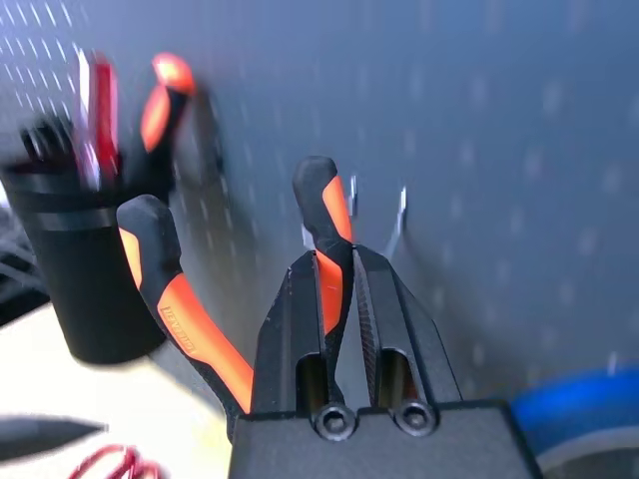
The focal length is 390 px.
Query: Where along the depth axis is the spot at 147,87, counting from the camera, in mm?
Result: Approximately 257 millimeters
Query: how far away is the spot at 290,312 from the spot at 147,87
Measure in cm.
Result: Approximately 22.5 centimeters
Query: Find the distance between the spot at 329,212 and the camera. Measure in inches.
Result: Approximately 4.9 inches
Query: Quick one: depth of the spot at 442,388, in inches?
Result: Approximately 3.0 inches
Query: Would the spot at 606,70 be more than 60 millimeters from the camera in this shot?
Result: Yes
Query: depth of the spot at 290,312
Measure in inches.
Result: Approximately 3.8 inches
